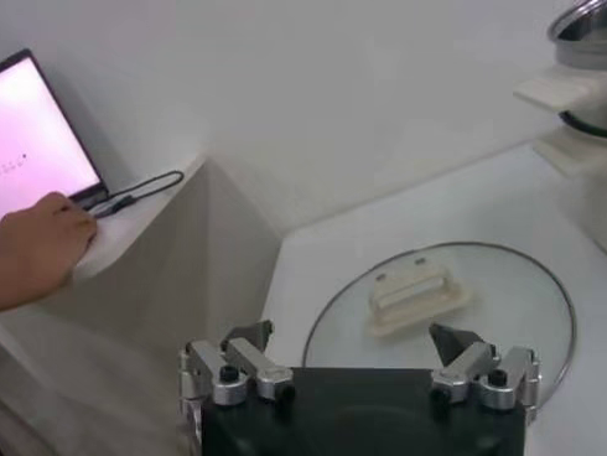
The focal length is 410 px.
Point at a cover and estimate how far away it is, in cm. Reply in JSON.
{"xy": [440, 310], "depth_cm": 39.9}
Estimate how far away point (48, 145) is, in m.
0.658
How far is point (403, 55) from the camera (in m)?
0.623
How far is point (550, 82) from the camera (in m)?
0.329
